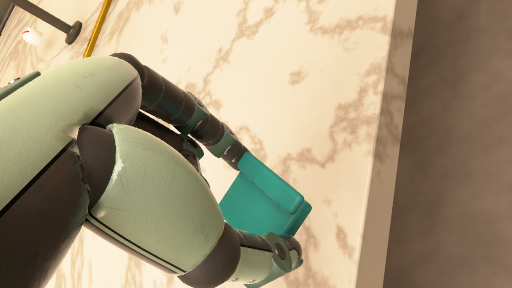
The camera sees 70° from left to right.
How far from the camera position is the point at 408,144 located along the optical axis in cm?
95.5

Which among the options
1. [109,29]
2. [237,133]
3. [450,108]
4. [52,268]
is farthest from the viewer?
[450,108]

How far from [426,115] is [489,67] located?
0.595 ft

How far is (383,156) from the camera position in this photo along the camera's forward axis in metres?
0.214

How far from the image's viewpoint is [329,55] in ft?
0.814

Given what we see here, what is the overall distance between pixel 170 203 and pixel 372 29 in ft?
0.656

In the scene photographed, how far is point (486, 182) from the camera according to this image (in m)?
0.814

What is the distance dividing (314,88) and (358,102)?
3.6 centimetres

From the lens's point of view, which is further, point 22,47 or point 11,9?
point 11,9

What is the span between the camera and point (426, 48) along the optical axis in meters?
1.018

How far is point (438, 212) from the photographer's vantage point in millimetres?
854

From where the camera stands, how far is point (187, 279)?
3.61 inches

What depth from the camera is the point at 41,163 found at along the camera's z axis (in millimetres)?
62

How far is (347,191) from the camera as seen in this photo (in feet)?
0.672

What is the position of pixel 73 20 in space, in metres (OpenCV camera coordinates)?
(-0.325, -0.220, 0.647)

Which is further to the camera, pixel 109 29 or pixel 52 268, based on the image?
pixel 109 29

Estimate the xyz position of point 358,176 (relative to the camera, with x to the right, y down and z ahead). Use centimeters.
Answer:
(5.8, 1.8, 20.4)

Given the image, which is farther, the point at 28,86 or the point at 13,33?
the point at 13,33

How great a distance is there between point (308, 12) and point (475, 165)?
0.748m

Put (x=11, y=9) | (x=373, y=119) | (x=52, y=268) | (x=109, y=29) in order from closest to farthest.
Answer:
(x=52, y=268), (x=373, y=119), (x=109, y=29), (x=11, y=9)

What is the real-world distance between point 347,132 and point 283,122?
0.051 m

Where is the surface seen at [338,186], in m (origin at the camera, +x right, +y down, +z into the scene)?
(0.048, 0.025, 0.209)

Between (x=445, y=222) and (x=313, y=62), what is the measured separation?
74.4 centimetres
